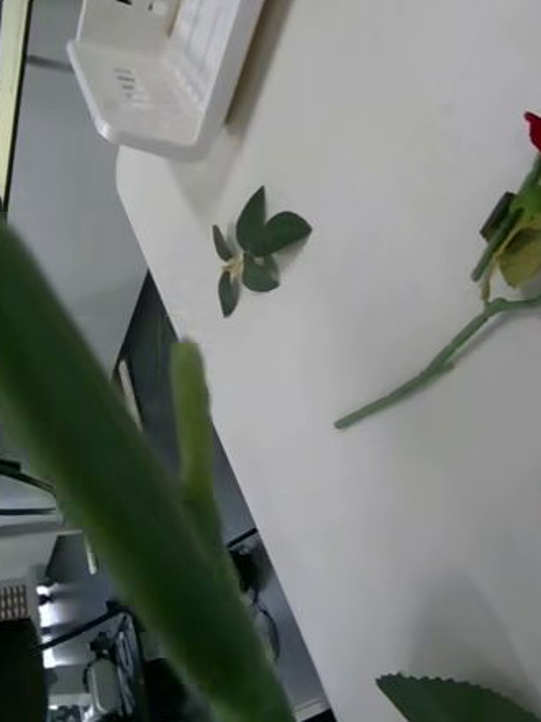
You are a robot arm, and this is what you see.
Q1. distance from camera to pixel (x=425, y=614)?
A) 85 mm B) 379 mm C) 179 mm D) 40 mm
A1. B

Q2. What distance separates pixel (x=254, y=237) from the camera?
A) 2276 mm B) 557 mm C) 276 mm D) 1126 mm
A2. B

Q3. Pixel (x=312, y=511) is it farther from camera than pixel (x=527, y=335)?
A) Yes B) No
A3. A

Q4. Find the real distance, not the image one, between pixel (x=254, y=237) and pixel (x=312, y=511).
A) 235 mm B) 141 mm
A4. A

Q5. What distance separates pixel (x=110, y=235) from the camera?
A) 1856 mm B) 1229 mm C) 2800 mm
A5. C

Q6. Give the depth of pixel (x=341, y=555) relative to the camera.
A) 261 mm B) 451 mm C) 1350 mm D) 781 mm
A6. B

